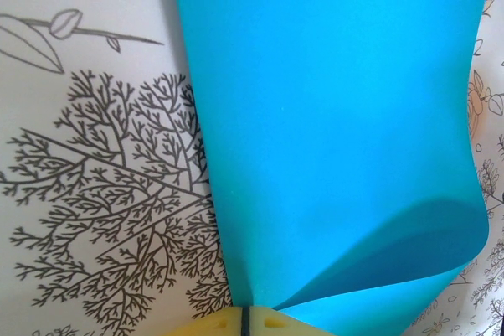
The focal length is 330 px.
TCP vertical move in camera frame for the teal paper sheet at <331, 102>:
up
gripper advance to level with the teal paper sheet at <331, 102>:
1.8 cm
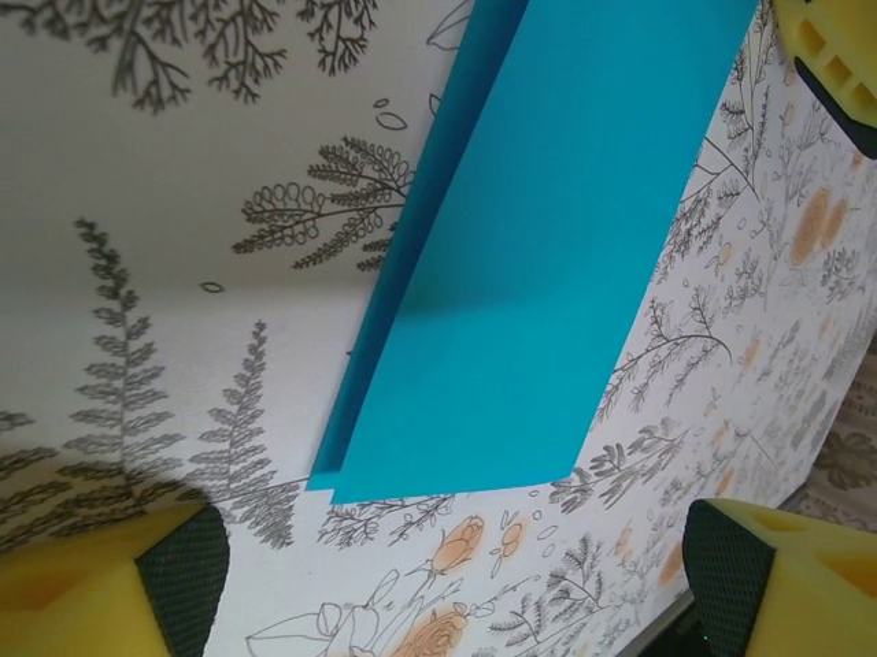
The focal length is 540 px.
TCP vertical move in camera frame for the teal-blue paper at <535, 267>:
up
gripper advance to level with the teal-blue paper at <535, 267>:
5.2 cm
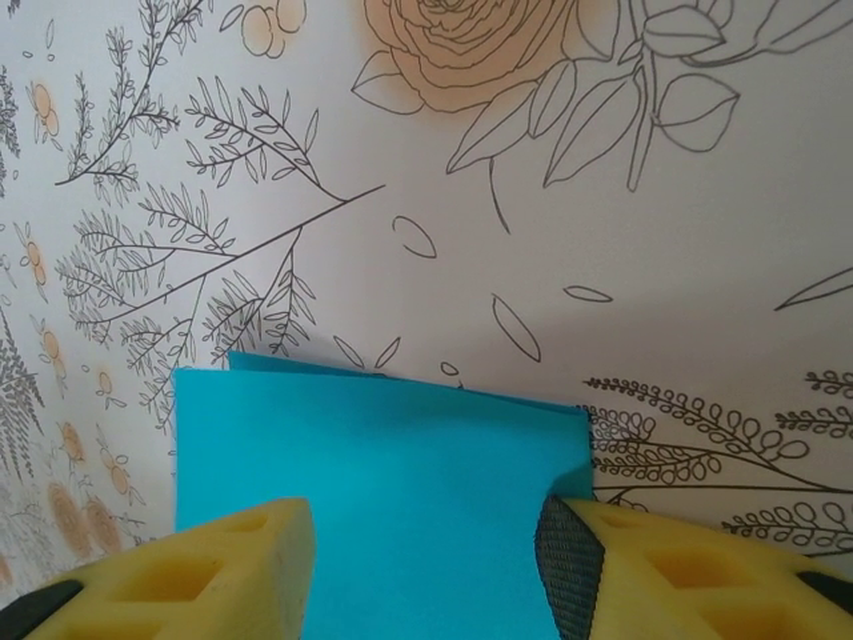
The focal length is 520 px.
gripper advance to level with the teal-blue paper at <424, 479>:
1.0 cm
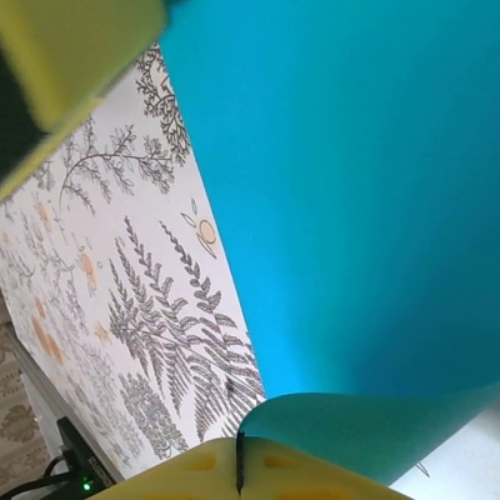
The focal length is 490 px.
gripper advance to level with the teal-blue paper at <411, 140>:
1.3 cm
